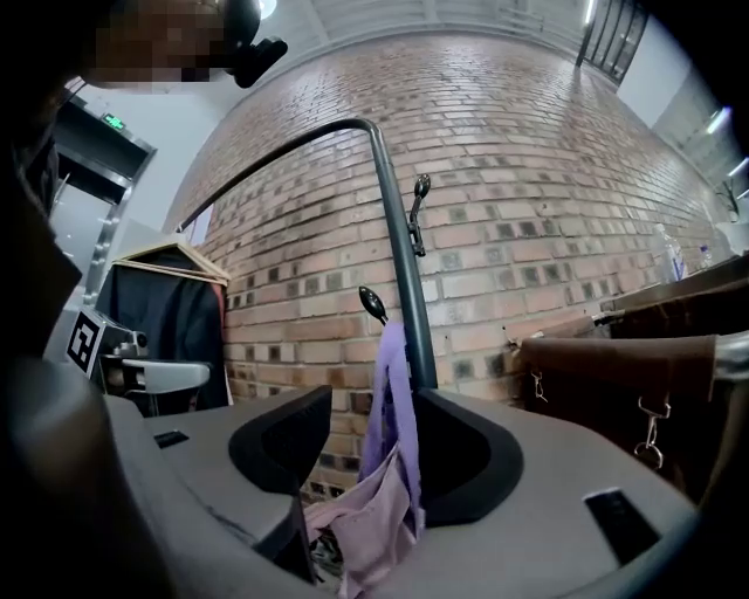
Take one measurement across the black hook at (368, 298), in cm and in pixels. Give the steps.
Physical size ≈ 4.5 cm
Opposite edges: (358, 288), (387, 318)
Size in pixels = √((387 - 358)² + (318 - 288)²) = 42 px
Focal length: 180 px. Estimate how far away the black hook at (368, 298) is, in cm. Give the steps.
Distance from the camera = focal length · physical size / size in pixels = 180 · 4.5 / 42 = 19.3 cm
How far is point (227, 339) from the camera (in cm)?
53.5
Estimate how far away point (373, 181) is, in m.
0.484
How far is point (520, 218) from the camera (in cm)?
36.3
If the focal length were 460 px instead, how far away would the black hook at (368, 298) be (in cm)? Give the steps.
Distance from the camera = focal length · physical size / size in pixels = 460 · 4.5 / 42 = 49.3 cm
